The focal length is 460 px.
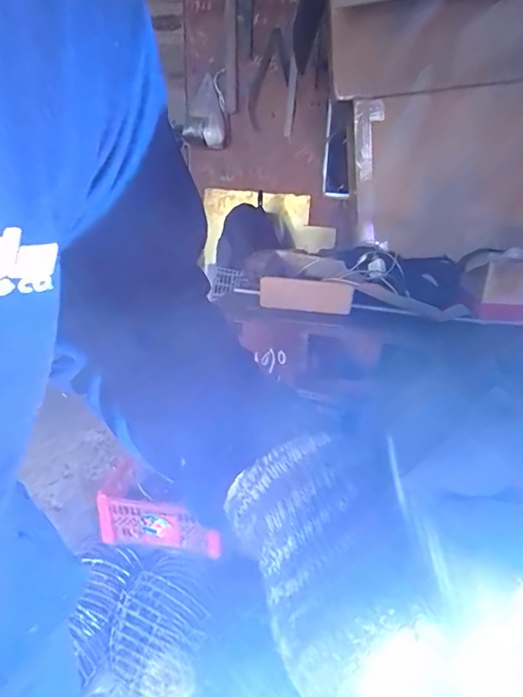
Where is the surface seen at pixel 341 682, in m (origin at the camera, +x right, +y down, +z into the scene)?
(0.026, 0.106, 0.152)

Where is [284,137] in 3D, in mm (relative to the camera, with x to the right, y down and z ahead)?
(96, -887, 1896)

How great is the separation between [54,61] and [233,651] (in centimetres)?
111.1

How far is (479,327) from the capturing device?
1.05 meters

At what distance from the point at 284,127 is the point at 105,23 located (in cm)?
183.4

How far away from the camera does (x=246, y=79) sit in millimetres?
1741

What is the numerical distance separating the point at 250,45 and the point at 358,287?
124.3 cm

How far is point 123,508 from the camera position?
1180 millimetres

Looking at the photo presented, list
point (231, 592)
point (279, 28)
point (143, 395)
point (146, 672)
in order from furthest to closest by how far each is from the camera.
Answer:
point (279, 28) → point (143, 395) → point (231, 592) → point (146, 672)

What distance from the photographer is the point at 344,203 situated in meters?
1.88

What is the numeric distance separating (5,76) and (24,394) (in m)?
0.15

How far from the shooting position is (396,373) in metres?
1.09

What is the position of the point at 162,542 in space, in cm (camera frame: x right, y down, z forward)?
(-25.0, 48.9, 120.1)

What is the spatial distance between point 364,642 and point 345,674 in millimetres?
11

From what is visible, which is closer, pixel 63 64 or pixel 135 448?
pixel 63 64

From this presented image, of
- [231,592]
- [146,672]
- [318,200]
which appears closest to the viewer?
[146,672]

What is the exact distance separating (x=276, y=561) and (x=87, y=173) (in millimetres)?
187

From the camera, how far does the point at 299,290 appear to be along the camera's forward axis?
1019mm

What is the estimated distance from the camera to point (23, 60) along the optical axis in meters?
0.17

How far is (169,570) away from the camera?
1.17 metres

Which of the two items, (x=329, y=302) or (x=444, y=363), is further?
(x=444, y=363)

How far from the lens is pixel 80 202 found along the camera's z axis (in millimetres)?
219

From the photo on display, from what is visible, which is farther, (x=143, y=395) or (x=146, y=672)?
(x=143, y=395)
